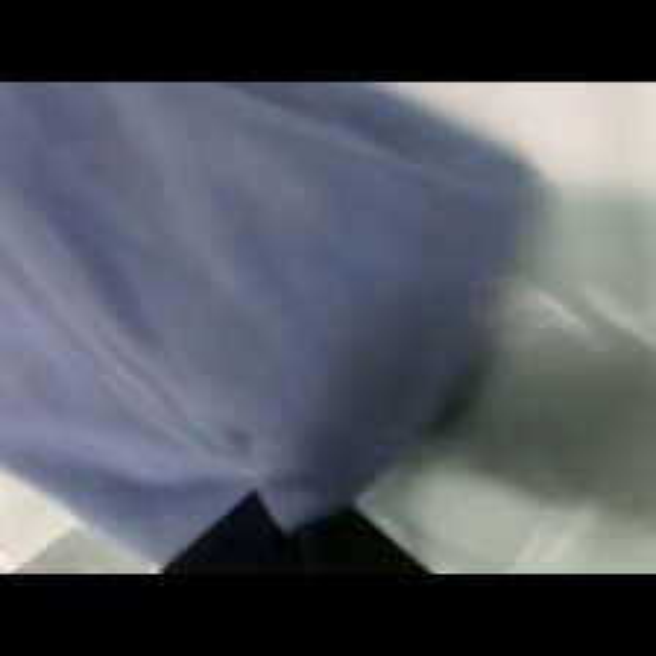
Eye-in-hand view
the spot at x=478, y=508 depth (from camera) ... 162 mm
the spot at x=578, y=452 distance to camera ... 136 mm
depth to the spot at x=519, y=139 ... 114 mm
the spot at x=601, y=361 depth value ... 123 mm
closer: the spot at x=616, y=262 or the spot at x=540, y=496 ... the spot at x=616, y=262
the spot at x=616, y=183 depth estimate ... 107 mm
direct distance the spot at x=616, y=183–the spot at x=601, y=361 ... 33 mm
